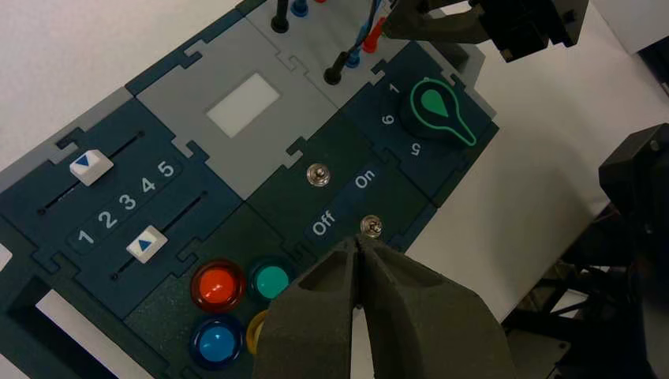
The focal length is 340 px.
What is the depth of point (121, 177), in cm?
21.2
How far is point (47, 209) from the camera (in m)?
0.199
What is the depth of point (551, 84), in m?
0.448
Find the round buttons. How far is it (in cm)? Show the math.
Pixel: (216, 285)
Opposite edges: (191, 285), (245, 285)
Apparent size = 245 - 191 = 54 px
Physical size ≈ 3.2 cm
Depth = focal length * physical size / apparent size = 340 * 3.2 / 54 = 20.1 cm
